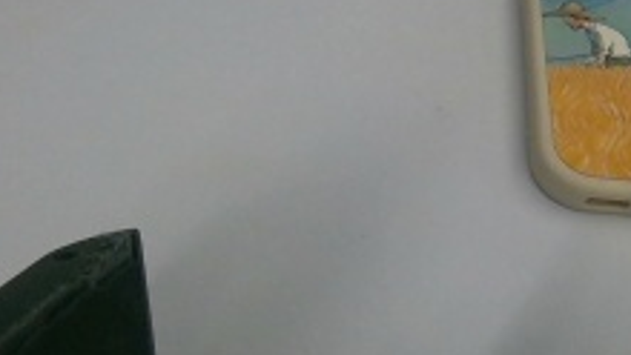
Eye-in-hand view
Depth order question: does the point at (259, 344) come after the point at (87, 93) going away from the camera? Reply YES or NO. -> NO
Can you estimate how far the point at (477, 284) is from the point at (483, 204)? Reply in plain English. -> The actual distance between the point at (483, 204) and the point at (477, 284) is close to 2.6 centimeters.
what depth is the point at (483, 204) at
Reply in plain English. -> Along the camera's viewing axis, the point at (483, 204) is 17.5 centimeters out.
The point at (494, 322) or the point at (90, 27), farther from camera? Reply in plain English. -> Depth comparison of the point at (494, 322) and the point at (90, 27): the farther is the point at (90, 27).
